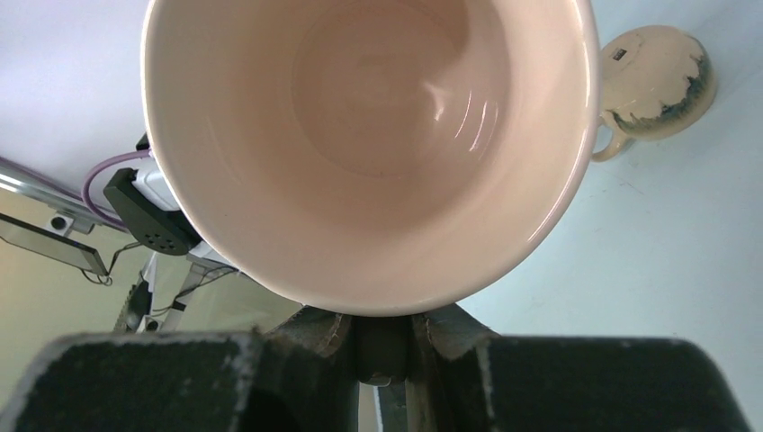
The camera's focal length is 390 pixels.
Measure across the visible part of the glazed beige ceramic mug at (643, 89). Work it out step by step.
Real size ≈ 10.8 cm
Edges: (623, 34), (662, 138)
Size in pixels = sqrt((662 - 623)^2 + (138 - 34)^2) = 111 px
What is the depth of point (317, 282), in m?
0.092
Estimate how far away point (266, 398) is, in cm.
3.4
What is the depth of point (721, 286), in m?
0.295
